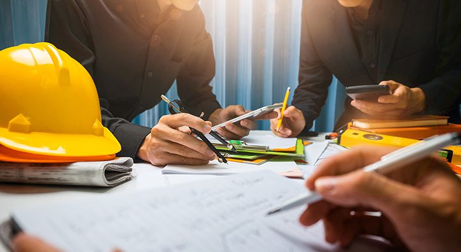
For my depth test, please say which of the yellow pencil at (283, 109) and the green folder at (270, 152) is the farther object. the yellow pencil
What distance is there between the green folder at (270, 152) and the yellow pencil at (283, 109) in millimeters? approx. 197mm
